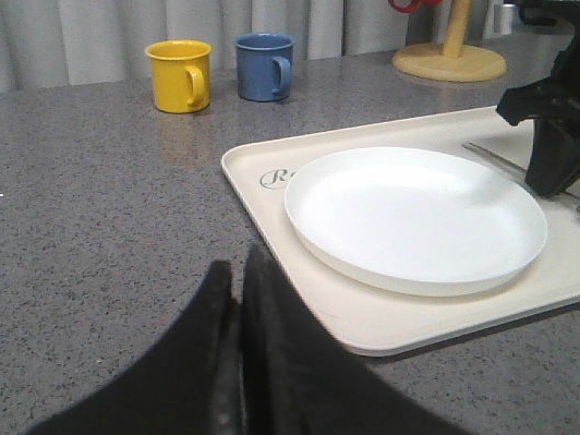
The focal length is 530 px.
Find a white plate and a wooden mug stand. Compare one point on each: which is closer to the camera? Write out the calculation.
White plate: pixel (402, 219), depth ≈ 41.0 cm
Wooden mug stand: pixel (458, 61), depth ≈ 74.3 cm
Comparison: 41.0 < 74.3
Closer to the camera: white plate
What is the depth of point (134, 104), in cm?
65.8
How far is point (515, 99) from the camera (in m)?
0.373
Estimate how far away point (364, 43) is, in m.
0.830
